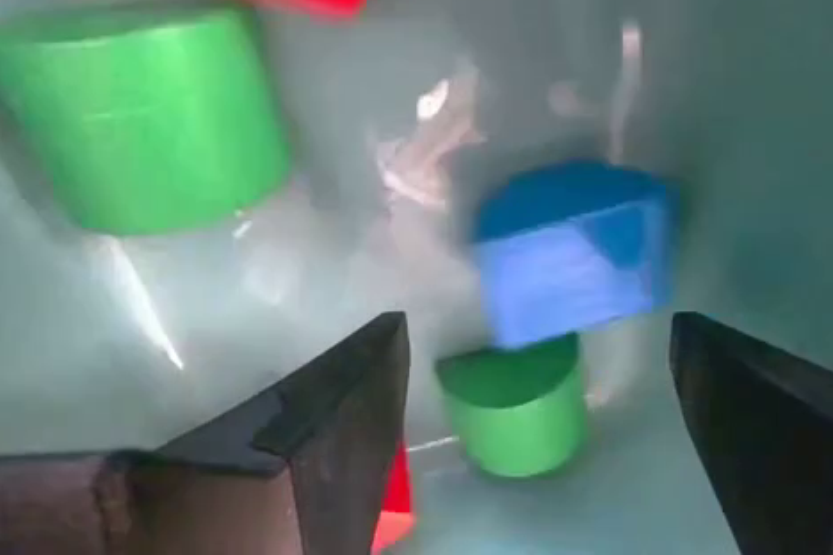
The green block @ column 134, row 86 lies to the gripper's left.
